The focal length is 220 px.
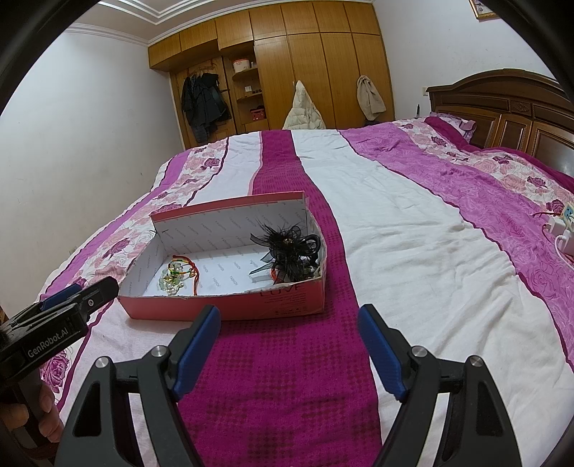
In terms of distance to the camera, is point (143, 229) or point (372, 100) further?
point (372, 100)

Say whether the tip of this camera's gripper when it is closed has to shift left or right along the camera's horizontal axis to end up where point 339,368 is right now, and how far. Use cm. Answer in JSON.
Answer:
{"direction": "right", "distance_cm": 4.5}

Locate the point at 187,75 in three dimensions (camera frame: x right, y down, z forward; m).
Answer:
(-1.468, -2.557, 2.241)

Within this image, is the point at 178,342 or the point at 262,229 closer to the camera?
the point at 178,342

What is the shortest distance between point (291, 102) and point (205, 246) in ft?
8.051

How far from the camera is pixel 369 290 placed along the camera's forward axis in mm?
240

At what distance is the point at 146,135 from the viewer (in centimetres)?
194.3

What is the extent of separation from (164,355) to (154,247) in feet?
1.099

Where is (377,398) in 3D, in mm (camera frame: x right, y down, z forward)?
(74, 121, 139)

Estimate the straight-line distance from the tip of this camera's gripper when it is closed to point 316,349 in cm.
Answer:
8.9

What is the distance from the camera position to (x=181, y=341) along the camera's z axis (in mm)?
76

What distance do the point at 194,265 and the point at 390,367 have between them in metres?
0.321

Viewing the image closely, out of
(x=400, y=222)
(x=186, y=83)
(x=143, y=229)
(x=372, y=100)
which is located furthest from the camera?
(x=186, y=83)

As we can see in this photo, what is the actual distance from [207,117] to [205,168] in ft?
6.936

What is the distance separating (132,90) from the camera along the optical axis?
1.543 metres

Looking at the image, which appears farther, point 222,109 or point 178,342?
point 222,109

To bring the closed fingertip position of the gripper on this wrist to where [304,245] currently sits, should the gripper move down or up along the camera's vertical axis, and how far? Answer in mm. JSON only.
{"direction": "up", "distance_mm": 42}

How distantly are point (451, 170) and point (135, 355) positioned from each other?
957 millimetres

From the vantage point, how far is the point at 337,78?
1951 mm

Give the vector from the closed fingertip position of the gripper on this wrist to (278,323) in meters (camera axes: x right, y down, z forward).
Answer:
(-0.010, 0.042, 0.098)

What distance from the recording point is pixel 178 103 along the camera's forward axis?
2472 mm

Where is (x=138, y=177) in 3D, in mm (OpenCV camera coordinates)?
(-1600, -775, 1877)

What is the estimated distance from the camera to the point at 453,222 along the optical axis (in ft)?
1.049

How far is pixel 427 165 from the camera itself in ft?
2.157

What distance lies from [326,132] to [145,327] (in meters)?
1.262

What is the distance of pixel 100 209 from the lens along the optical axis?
1370mm

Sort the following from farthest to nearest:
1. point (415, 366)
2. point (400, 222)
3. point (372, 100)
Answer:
point (372, 100)
point (400, 222)
point (415, 366)
